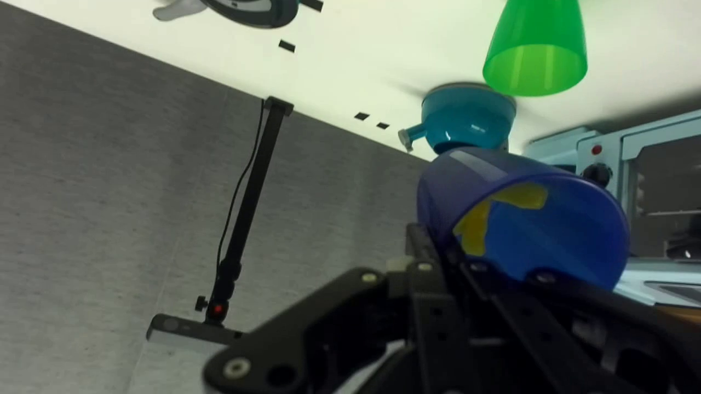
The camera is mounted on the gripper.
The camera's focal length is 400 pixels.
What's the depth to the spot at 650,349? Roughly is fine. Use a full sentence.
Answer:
Along the camera's viewing axis, the spot at 650,349 is 4 inches out.
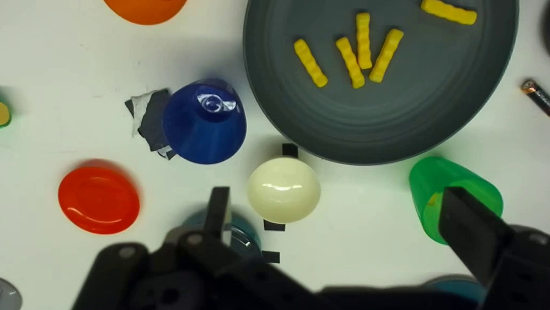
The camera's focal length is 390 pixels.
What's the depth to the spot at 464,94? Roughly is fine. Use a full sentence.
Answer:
Along the camera's viewing axis, the spot at 464,94 is 16 inches out.
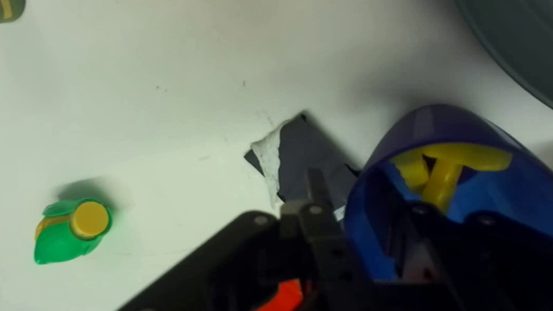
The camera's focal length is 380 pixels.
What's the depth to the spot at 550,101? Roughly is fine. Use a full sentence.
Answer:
Along the camera's viewing axis, the spot at 550,101 is 6 inches out.
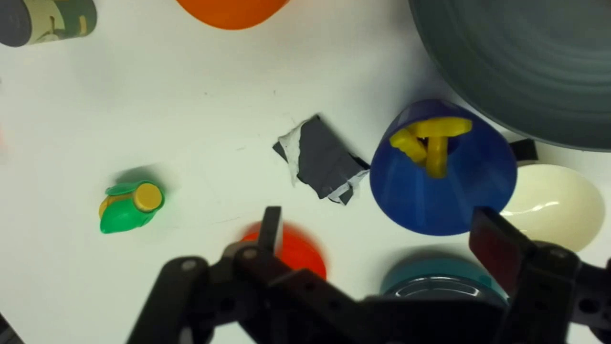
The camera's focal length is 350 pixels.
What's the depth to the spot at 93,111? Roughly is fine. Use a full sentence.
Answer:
Along the camera's viewing axis, the spot at 93,111 is 13 inches out.
